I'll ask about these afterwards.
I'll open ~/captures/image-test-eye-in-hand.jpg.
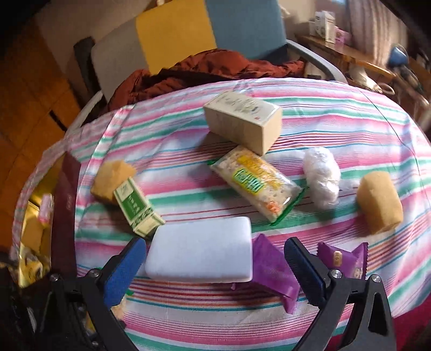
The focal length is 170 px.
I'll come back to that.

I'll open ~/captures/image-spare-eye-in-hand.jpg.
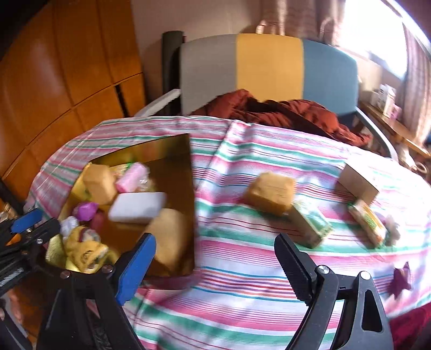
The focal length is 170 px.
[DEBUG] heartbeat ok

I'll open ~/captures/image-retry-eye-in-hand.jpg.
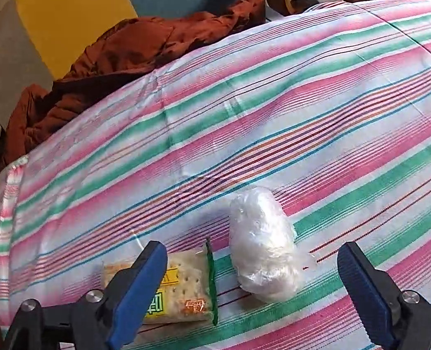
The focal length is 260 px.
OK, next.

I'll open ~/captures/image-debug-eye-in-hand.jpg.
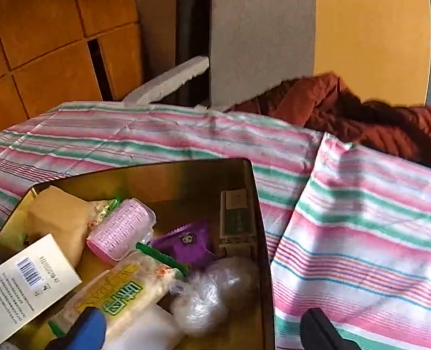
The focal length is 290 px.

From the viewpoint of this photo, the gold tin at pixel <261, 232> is 0.209 meters away.
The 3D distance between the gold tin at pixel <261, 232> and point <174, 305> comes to 0.084 meters.
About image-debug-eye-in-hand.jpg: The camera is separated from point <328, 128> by 0.508 meters.
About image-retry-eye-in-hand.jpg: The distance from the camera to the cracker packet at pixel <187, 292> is 0.156 meters.
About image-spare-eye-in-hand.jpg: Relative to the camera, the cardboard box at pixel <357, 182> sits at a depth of 0.238 meters.
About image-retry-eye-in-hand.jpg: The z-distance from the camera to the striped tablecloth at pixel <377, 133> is 0.183 meters.
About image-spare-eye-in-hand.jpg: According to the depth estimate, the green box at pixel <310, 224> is 0.194 meters from the camera.
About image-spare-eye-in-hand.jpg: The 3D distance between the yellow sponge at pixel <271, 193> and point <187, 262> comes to 0.151 meters.
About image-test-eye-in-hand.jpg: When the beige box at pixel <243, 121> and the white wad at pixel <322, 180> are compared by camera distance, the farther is the beige box.
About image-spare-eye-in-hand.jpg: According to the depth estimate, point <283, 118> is 0.499 meters from the camera.
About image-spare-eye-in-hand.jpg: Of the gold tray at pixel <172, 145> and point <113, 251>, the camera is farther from the gold tray at pixel <172, 145>.
